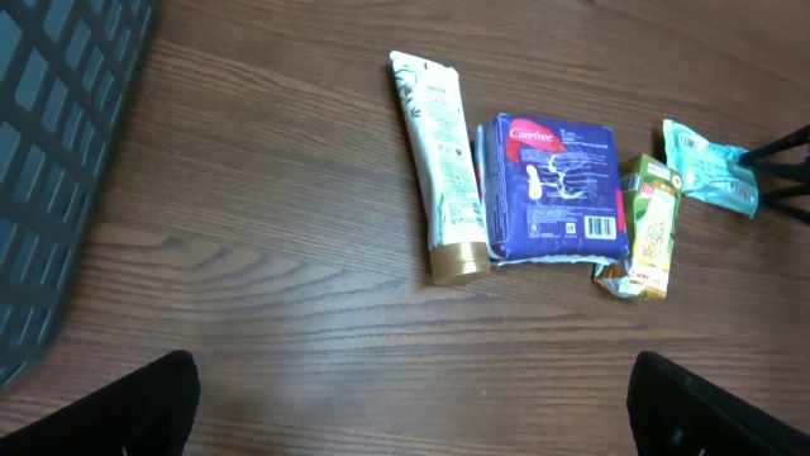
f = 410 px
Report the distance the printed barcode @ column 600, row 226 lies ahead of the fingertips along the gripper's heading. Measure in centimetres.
24.5 cm.

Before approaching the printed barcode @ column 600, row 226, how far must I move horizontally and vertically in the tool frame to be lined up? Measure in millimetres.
Right by 165 mm; down by 80 mm.

